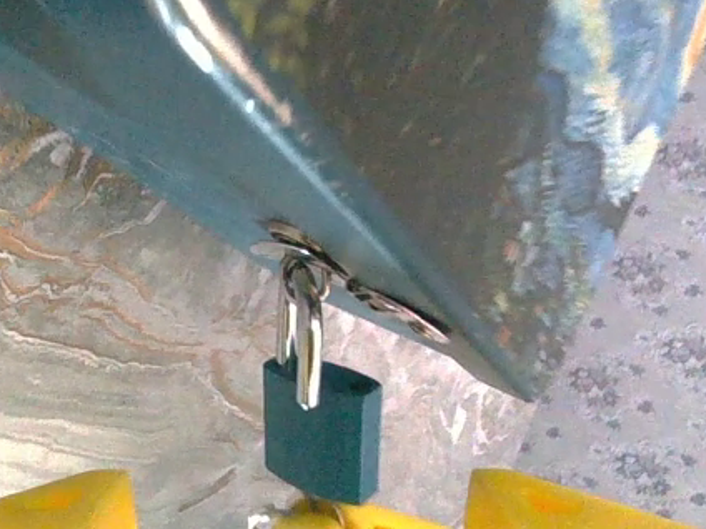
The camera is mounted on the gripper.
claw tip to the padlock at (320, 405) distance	3.2 cm
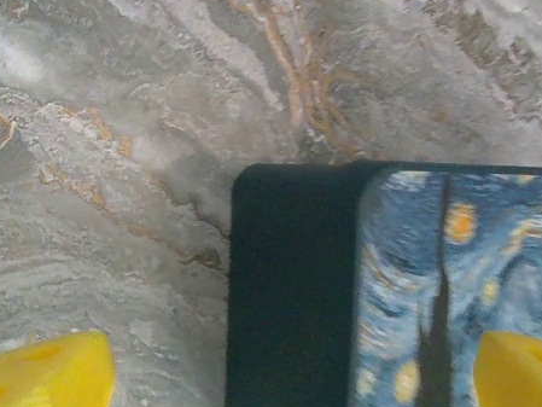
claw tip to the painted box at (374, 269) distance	3.7 cm
